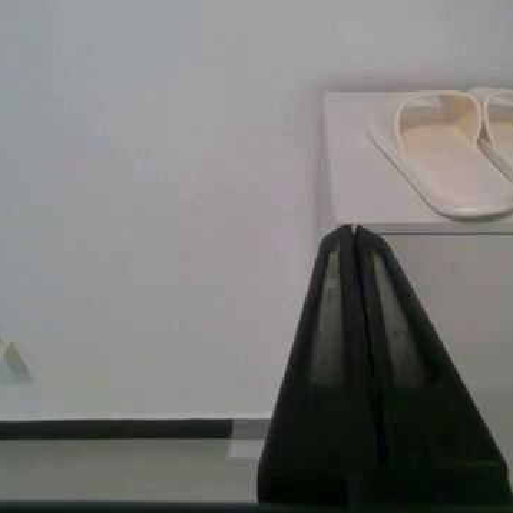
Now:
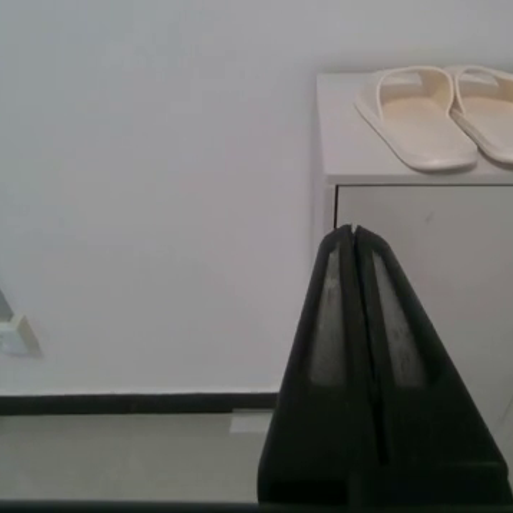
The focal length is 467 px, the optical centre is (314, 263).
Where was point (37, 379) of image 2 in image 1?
[27, 404]
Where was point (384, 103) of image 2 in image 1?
[403, 133]
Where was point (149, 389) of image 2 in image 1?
[145, 414]
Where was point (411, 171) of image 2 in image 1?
[440, 216]
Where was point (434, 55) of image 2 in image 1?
[455, 70]
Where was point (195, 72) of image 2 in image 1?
[192, 88]
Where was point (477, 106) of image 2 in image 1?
[507, 135]
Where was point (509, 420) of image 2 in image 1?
out of view
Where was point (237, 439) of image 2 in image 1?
[235, 463]
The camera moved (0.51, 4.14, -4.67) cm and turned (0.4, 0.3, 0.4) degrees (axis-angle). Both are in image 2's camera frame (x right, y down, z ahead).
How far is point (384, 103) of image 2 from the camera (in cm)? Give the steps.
Same point in image 1: (403, 133)
Lens distortion: small
With the camera's turn undone = (403, 133) rotated by (-0.4, -0.3, -0.4) degrees = (399, 136)
Parallax in y = 136 − 103 = 33 px
Pixels from centre = 136 − 263 = -127 px
Depth = (focal length × move down − pixels from centre × move ahead) / parallax = (467 × 4.14 − (-127) × (-4.67)) / 33 = (1933.38 − 593.09) / 33 = 1340.29 / 33 = 40.6 cm
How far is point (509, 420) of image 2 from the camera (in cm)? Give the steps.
Same point in image 1: out of view, so can't triangulate
Estimated depth ≈ 55.9 cm
